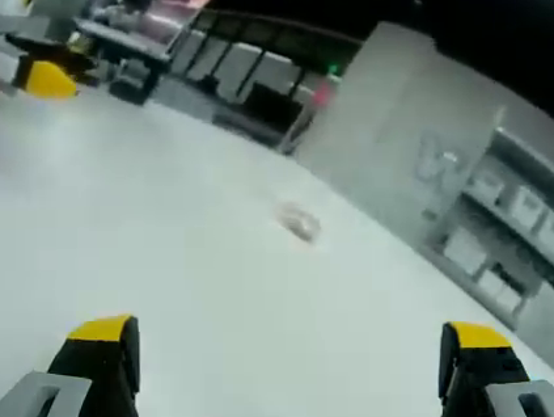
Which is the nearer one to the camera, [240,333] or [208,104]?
[240,333]

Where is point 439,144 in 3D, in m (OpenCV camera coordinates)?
(1.689, -0.646, 2.490)

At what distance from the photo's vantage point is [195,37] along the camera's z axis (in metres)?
4.49

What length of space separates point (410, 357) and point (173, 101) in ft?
8.45

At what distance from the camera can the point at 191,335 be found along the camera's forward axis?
156 millimetres

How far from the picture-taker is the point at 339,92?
9.472 feet

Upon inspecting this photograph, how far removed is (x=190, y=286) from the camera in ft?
0.64

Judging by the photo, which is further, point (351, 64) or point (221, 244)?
point (351, 64)

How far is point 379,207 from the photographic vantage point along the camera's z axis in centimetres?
278.6

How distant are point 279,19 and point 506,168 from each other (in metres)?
3.89

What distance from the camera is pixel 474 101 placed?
89.54 inches

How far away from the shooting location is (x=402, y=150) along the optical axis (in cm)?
268.8

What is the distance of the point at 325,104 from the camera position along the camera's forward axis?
9.736ft

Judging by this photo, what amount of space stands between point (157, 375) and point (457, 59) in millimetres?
3569

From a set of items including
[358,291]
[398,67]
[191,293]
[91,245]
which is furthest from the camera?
[398,67]

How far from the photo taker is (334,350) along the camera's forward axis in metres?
0.22

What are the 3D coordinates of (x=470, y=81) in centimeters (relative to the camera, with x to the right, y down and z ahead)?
(214.3, -137.2, 228.9)

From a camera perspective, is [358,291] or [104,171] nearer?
[104,171]

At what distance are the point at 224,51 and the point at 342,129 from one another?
2865mm

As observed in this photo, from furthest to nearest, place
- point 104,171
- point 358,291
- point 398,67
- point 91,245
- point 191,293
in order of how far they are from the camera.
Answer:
1. point 398,67
2. point 358,291
3. point 104,171
4. point 191,293
5. point 91,245

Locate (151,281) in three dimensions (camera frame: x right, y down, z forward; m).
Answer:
(-0.087, 0.051, 0.176)

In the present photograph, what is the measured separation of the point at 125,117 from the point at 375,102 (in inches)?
109.24

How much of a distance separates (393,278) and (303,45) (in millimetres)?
4071
